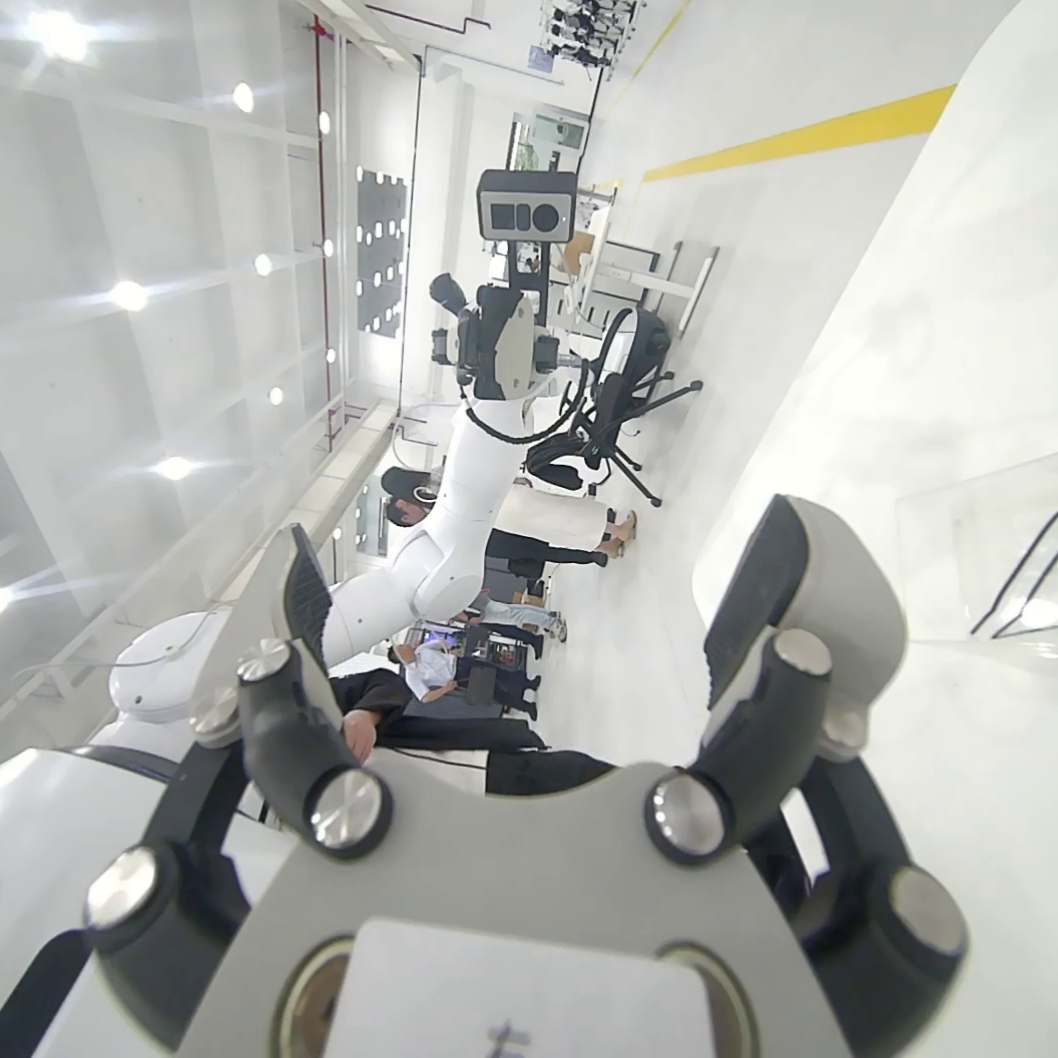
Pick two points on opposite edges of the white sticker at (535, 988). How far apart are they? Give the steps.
Real span ≈ 3.7 cm
Opposite edges: (343, 988), (703, 988)
Span in the image = 703 - 343 = 360 px
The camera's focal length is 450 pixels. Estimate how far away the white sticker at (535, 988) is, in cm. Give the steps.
Depth = focal length · real span / span in the image = 450 · 3.7 / 360 = 4.6 cm
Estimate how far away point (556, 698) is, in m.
3.404
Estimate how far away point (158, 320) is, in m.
4.205
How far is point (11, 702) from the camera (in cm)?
348.9
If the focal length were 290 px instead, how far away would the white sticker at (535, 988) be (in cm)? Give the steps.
Depth = focal length · real span / span in the image = 290 · 3.7 / 360 = 3.0 cm
